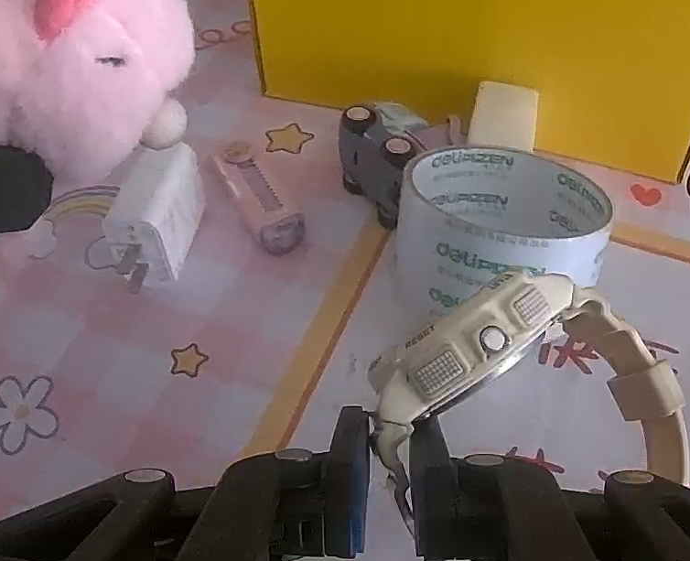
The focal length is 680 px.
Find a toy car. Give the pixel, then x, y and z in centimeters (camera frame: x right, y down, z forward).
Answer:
(378, 145), at (1.4, -5.9, 29.7)

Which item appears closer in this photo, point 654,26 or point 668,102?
point 654,26

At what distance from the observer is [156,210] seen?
0.895ft

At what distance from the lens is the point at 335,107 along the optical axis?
375mm

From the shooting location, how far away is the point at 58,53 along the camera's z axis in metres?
0.12

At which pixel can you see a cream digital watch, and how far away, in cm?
(487, 343), 12.3 cm

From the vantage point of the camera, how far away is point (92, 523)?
7.9cm

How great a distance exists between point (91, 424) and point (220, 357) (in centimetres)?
6.0

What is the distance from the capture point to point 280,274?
0.30 m

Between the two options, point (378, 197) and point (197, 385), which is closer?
point (197, 385)

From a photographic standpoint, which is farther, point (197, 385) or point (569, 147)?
point (569, 147)

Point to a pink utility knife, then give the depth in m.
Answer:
(259, 204), 0.310 m

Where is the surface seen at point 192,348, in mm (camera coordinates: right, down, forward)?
(-64, 28, 280)

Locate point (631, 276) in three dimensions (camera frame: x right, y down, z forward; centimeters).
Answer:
(13.0, -0.1, 29.1)

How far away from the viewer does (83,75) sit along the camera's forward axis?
12.6cm

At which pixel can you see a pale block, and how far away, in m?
(501, 113), 0.307 m

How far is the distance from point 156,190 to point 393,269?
0.11 metres

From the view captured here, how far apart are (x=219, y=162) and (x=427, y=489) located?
0.872 feet

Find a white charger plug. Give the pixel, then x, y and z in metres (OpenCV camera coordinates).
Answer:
(155, 224), at (-0.077, -0.022, 0.269)

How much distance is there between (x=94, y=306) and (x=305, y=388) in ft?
0.35

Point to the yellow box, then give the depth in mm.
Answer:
(479, 59), 316 mm

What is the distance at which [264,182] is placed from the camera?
1.053ft

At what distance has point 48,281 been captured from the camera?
30.7 cm
